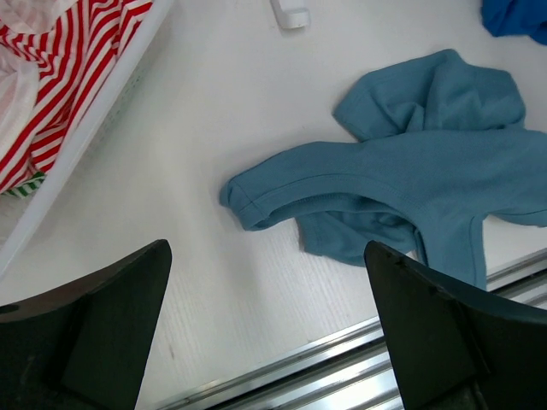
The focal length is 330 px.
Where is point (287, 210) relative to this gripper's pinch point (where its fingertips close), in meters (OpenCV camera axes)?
(0.015, -0.017, 0.198)

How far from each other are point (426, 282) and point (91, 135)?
0.254m

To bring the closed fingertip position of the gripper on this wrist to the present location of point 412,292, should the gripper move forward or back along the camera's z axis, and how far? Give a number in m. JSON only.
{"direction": "back", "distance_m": 0.044}

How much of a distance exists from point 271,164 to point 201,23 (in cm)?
18.9

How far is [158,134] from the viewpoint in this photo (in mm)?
358

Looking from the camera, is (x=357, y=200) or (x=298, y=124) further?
(x=298, y=124)

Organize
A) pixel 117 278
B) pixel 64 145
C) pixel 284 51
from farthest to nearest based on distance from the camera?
pixel 284 51
pixel 64 145
pixel 117 278

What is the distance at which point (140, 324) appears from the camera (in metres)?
0.117

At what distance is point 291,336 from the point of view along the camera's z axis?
1.137ft

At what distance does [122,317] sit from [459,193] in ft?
1.087

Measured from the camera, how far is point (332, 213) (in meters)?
0.357

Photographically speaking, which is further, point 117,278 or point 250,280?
point 250,280

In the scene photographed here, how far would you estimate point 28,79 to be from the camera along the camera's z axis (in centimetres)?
24.5

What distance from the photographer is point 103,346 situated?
0.092 meters

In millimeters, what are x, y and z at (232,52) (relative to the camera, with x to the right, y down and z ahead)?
(-49, -177, 378)

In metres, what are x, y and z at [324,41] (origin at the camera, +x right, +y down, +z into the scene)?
(0.058, -0.197, 0.390)

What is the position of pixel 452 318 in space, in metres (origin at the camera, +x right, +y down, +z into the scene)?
(0.044, 0.027, 0.082)

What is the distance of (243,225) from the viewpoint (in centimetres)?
33.5

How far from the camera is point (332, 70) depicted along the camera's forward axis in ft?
1.269

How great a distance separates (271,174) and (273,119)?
0.239 feet

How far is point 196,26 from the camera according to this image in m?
0.378

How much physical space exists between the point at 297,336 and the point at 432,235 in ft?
0.573

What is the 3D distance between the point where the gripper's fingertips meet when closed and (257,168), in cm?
20.1

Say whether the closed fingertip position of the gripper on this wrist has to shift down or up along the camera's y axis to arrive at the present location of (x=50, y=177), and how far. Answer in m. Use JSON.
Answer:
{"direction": "up", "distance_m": 0.042}

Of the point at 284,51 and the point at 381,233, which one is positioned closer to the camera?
the point at 381,233

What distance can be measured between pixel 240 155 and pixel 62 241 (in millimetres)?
202

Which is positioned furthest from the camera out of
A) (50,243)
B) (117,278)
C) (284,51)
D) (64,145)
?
(284,51)
